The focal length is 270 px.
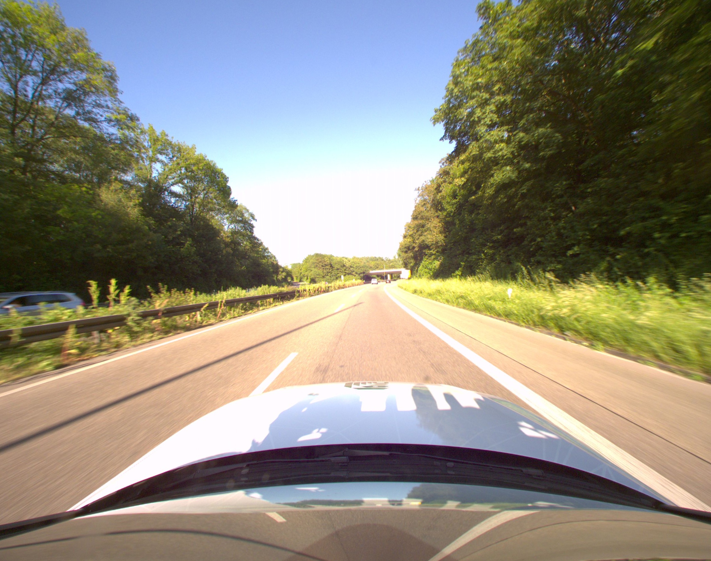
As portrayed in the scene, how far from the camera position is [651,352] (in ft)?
15.6

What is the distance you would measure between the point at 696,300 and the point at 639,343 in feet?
7.56

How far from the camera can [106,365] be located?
5.24 metres

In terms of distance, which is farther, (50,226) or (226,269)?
(226,269)

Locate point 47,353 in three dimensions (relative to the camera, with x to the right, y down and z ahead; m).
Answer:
(-6.08, 1.43, 5.54)

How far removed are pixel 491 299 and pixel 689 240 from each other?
5.72 metres

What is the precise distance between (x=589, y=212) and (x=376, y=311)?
980 centimetres

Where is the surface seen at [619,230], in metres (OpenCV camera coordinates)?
(9.58, -1.79, 9.55)

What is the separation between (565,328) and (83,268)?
33.6m

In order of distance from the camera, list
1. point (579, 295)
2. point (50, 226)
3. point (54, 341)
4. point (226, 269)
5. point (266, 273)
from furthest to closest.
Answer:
point (266, 273) > point (226, 269) > point (50, 226) > point (579, 295) > point (54, 341)

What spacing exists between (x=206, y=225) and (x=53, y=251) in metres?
32.1

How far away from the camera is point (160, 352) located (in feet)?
20.3

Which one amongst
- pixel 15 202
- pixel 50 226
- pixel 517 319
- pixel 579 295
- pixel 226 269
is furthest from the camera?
pixel 226 269

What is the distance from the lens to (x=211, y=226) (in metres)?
51.8

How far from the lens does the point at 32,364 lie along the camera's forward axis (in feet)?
16.7

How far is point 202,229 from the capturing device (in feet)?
172

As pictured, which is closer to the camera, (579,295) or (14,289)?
(579,295)

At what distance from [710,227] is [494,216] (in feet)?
40.7

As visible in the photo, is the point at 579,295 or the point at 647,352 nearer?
the point at 647,352

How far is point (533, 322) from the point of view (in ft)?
26.8

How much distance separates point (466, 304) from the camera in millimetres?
13653

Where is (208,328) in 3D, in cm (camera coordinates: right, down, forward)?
(-496, 161, 936)

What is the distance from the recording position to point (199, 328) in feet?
30.5
